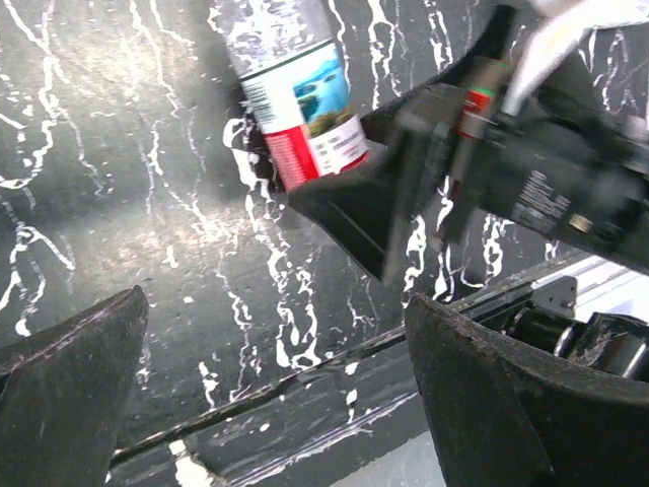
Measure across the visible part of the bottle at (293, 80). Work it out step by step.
Real span ≈ 6.2 cm
Edges: (246, 97), (342, 63)
Apparent span = √((342 - 246)² + (97 - 63)²) = 102 px
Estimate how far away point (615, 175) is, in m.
0.174
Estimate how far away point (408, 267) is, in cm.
40.8
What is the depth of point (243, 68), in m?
0.300
